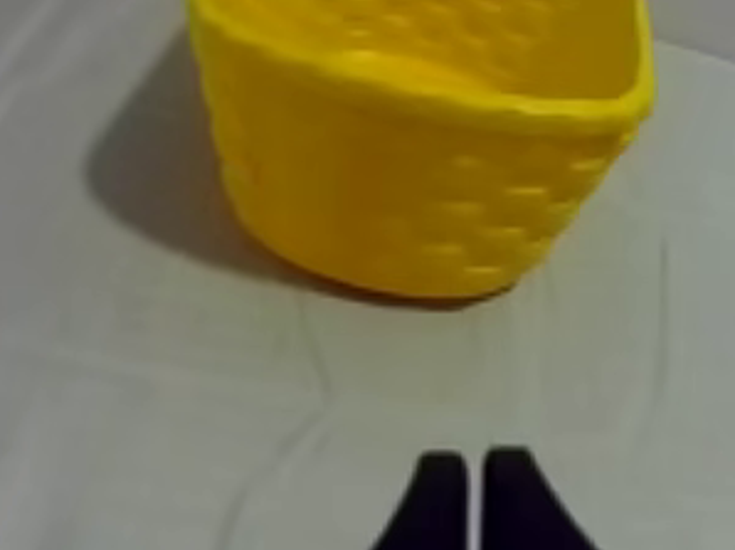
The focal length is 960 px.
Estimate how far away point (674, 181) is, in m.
0.560
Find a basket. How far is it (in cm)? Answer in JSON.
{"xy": [422, 30], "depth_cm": 54.9}
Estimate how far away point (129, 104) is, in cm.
48.6
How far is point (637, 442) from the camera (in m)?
0.387
